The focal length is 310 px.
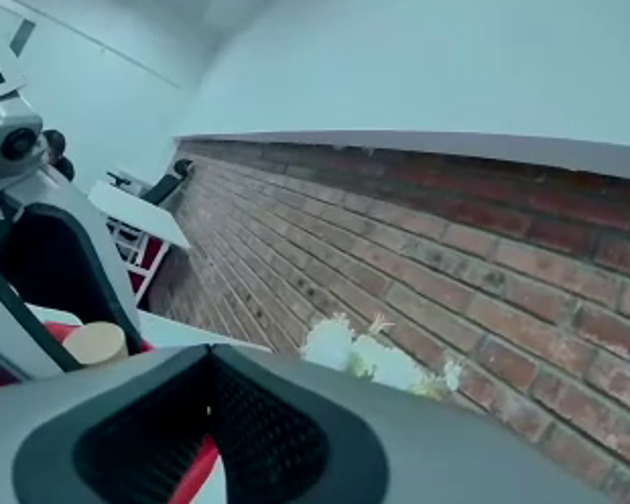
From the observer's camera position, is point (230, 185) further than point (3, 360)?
Yes

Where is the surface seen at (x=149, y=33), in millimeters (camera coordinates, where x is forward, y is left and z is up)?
(2857, 1940, 2752)

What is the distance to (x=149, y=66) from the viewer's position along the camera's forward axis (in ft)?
9.819

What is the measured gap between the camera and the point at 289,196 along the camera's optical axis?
4.070 ft

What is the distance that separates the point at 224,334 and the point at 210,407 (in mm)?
1183

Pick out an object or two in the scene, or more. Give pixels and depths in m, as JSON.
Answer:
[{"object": "block", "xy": [96, 340], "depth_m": 0.120}]

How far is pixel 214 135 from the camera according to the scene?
1.943m

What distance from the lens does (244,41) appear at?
2.282m

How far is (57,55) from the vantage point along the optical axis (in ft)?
7.735

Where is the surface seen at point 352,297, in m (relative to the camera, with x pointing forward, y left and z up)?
(0.848, -0.100, -0.120)

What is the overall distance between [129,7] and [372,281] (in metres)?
4.280

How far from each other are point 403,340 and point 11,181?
0.729m

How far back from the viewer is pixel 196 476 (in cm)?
15.9

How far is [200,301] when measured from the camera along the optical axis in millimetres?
1465

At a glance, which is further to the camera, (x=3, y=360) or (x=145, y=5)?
(x=145, y=5)

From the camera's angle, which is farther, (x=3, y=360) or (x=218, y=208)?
(x=218, y=208)

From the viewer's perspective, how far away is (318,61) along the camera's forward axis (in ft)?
3.780

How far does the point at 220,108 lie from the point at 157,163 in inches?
71.57
